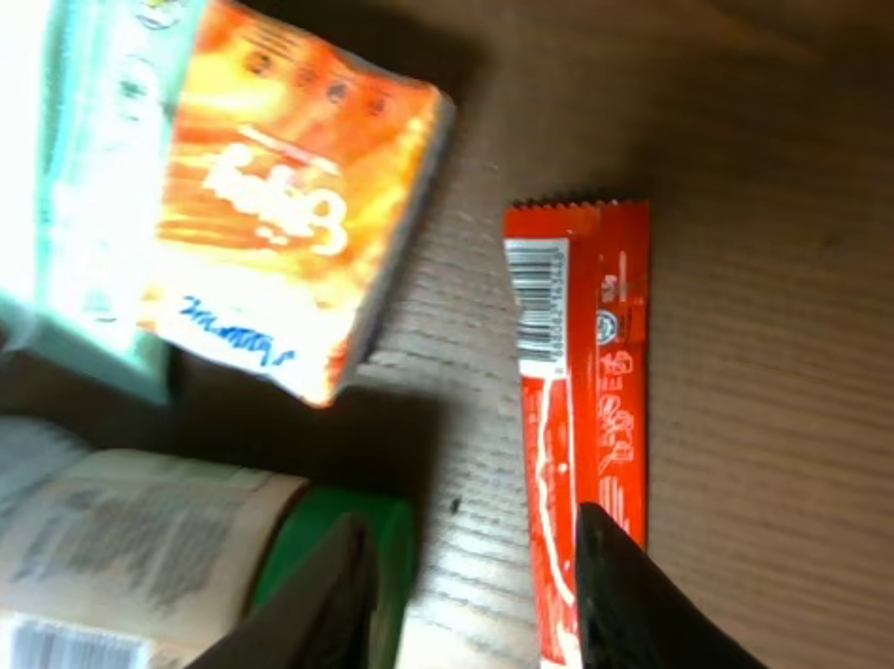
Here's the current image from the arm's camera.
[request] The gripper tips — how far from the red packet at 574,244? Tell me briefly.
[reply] Straight-line range from the fingertips to the red packet at 574,244: 0.077 m.
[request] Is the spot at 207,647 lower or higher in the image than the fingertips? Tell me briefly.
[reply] The spot at 207,647 is lower in the image.
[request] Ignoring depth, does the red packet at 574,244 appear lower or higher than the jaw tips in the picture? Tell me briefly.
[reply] The red packet at 574,244 is higher in the picture.
